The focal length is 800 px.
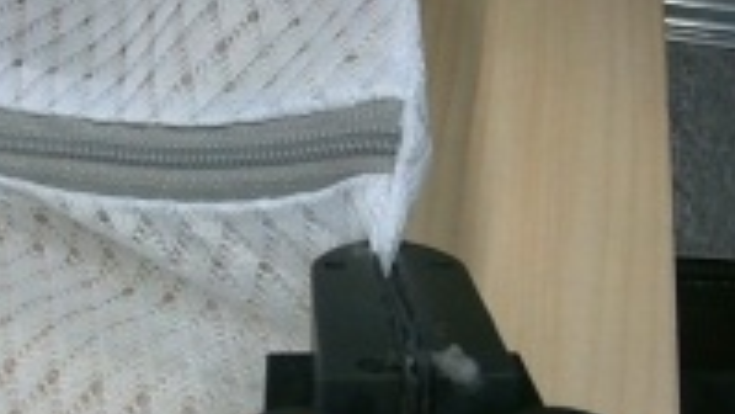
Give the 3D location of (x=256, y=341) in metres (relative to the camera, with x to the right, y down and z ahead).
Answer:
(-0.019, 0.023, 0.134)

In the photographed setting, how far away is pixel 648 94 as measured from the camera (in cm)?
17.6

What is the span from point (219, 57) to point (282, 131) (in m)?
0.02

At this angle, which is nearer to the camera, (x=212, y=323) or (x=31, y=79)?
(x=212, y=323)

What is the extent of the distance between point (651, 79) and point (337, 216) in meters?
0.08

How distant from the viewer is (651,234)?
0.15 metres

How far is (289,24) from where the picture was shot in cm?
16.7

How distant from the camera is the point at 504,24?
188 mm

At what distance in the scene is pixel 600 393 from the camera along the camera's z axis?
0.13 meters

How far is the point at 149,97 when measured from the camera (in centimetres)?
16.7

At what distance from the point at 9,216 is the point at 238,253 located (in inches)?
1.99

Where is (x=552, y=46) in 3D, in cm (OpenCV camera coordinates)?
(4.1, -3.6, 18.4)

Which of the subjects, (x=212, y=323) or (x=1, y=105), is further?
(x=1, y=105)

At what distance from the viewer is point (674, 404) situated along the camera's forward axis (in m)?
0.13

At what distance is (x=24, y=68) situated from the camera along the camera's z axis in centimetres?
16.8

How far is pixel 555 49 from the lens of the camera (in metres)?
0.18

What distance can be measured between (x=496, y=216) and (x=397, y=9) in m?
0.05

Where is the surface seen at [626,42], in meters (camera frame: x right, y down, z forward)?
(0.057, -0.037, 0.185)

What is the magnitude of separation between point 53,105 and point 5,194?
22mm

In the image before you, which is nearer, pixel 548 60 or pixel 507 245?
pixel 507 245

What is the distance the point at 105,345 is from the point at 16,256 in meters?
0.03
